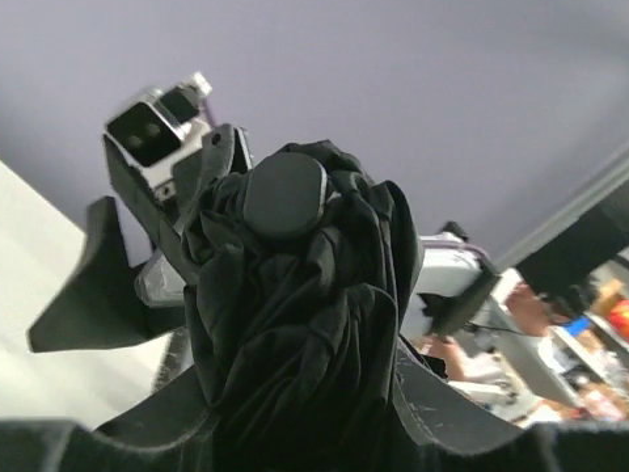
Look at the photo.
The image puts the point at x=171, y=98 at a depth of thirty-four centimetres.
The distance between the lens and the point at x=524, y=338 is one hundred six centimetres.
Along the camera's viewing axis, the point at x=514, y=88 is eighty-three centimetres out.
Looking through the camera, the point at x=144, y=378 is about ten centimetres away.
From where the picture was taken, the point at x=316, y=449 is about nine centimetres away.
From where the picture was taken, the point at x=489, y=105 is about eighty-three centimetres away.
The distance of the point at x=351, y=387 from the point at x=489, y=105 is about eighty-three centimetres.
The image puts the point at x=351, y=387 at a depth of nine centimetres.
